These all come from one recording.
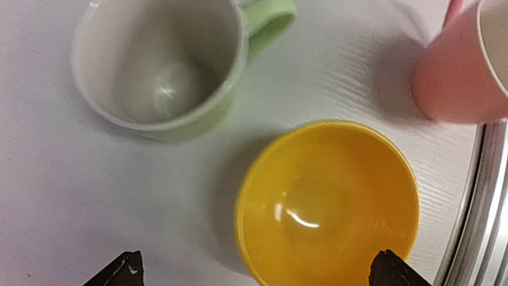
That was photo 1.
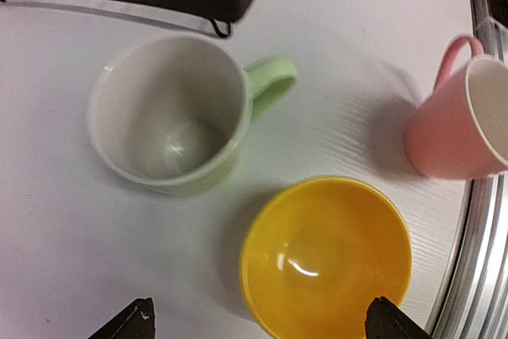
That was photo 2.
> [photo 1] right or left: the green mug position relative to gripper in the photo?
left
